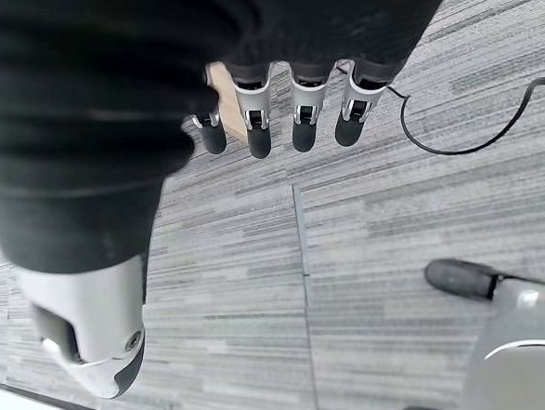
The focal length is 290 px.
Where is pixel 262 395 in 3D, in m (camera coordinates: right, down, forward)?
(-0.026, 0.471, 0.708)

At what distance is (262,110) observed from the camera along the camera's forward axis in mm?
143

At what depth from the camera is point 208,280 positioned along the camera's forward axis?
840 millimetres

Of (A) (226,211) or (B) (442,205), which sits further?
(A) (226,211)

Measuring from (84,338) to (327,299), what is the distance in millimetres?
651

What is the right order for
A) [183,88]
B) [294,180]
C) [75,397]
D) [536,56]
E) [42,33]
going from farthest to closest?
[75,397], [294,180], [536,56], [183,88], [42,33]

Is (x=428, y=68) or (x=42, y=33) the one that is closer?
(x=42, y=33)

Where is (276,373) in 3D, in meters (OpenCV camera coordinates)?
(0.008, 0.410, 0.701)

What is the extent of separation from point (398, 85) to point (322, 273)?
1.408ft

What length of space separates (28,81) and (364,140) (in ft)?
2.192

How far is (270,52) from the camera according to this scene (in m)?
0.081

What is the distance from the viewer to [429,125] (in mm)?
596

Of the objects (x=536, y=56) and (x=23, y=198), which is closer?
(x=23, y=198)

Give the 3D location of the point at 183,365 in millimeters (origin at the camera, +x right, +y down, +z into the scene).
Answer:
(-266, 479, 837)

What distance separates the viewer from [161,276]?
3.118 ft

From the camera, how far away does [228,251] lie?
0.818 metres

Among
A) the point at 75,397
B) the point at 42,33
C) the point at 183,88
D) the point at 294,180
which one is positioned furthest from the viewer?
the point at 75,397

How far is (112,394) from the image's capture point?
0.123m

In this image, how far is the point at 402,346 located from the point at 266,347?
31.3cm

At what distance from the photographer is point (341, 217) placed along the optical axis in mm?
667

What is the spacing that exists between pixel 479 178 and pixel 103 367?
633mm

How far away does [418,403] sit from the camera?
22.24 inches

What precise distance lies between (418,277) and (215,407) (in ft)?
2.039
